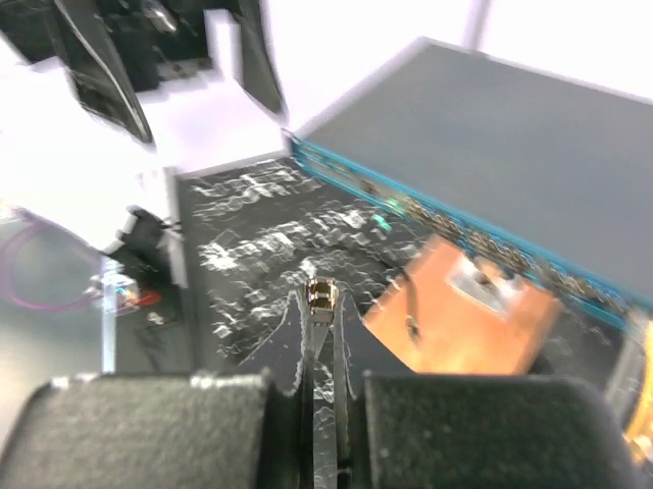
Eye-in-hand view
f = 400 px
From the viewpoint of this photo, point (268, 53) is 10.9 in away.
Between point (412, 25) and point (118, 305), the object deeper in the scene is point (412, 25).
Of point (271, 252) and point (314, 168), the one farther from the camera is point (271, 252).
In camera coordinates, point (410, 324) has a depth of 24.5 in.
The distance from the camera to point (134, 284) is 27.0 in.
